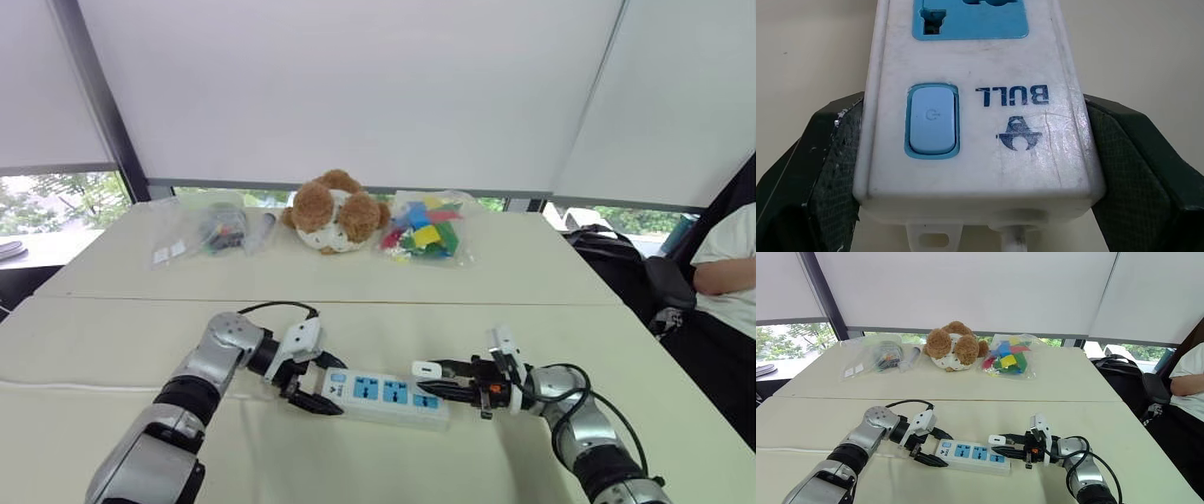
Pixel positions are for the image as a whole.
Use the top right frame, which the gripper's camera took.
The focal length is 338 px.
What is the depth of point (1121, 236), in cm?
6.9
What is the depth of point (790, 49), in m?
0.128
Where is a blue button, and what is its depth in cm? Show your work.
Pixel: (933, 120)
Endpoints: (910, 120), (955, 120)
Apparent span = 955 - 910 = 45 px
Physical span ≈ 1.1 cm
Distance = focal length * physical span / apparent span = 338 * 1.1 / 45 = 8.3 cm
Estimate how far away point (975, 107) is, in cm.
7.9
